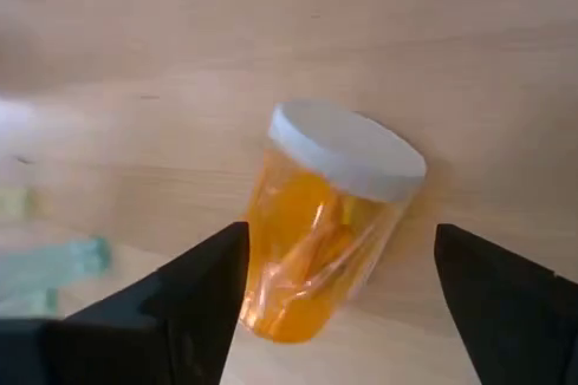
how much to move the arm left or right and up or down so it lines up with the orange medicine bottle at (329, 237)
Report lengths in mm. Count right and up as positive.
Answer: [-5, -1]
